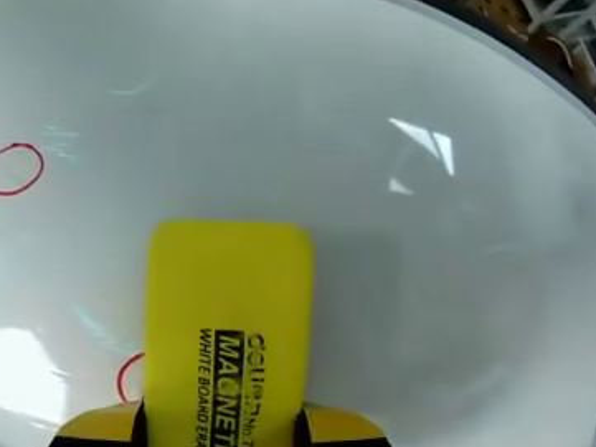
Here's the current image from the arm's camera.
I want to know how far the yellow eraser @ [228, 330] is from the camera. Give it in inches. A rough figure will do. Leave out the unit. 3
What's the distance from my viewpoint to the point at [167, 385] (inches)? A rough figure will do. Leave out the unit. 3
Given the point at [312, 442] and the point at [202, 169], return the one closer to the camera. point at [312, 442]
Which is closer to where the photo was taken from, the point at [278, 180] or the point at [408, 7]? point at [278, 180]
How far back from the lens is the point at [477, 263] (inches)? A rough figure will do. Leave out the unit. 6
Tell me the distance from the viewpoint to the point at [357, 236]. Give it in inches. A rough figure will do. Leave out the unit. 5
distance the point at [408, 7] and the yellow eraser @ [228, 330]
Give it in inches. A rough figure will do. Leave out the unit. 8
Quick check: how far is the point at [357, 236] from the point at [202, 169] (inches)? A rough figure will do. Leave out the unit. 3
